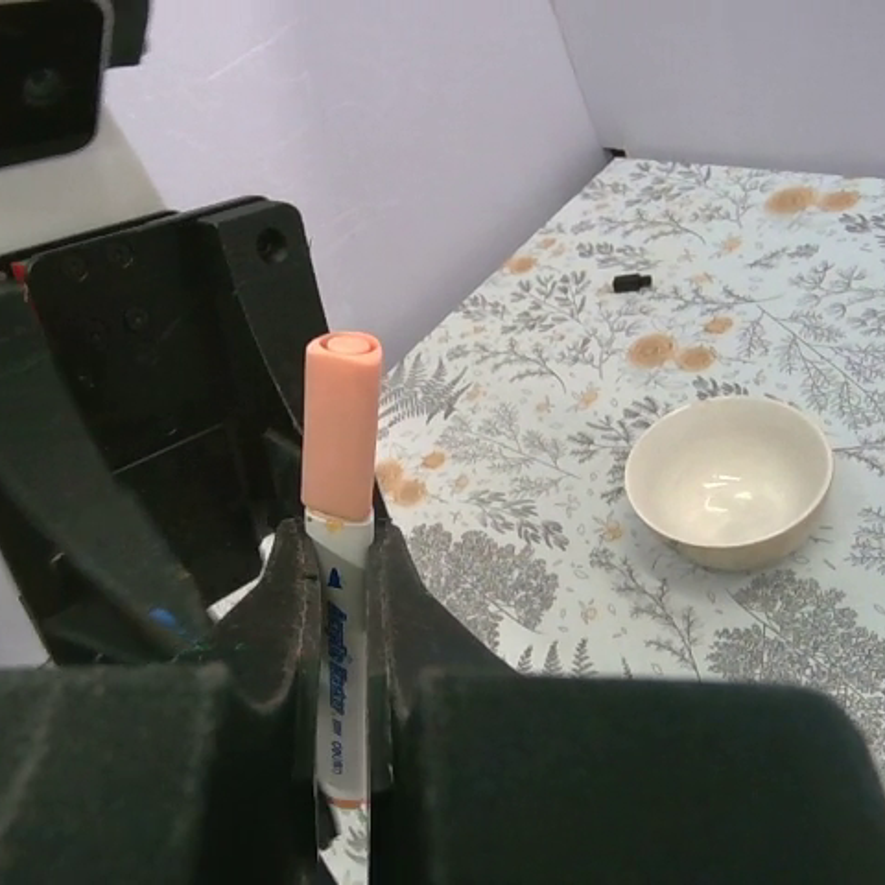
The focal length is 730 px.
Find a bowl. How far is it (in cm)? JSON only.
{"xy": [731, 471], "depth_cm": 48.4}
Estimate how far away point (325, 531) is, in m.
0.128
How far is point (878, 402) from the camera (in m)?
0.486
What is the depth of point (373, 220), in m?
0.756
